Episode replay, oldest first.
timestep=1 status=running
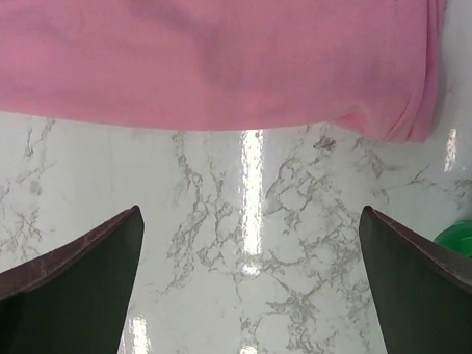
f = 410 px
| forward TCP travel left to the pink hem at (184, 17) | 162 mm. |
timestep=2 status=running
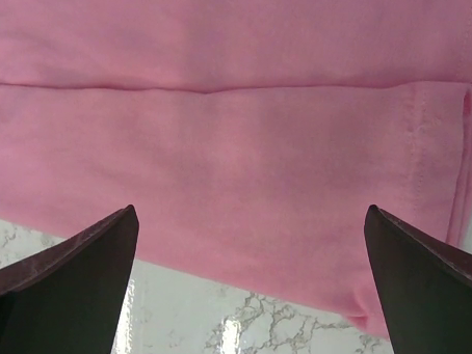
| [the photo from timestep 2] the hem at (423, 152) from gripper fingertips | 89 mm. |
